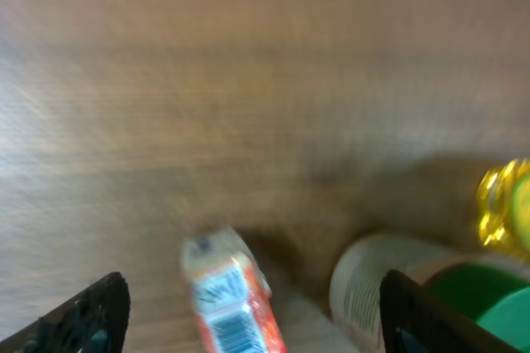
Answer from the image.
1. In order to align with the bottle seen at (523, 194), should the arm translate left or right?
Right, judging by the image.
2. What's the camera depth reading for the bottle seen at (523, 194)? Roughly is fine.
Roughly 17cm from the viewpoint.
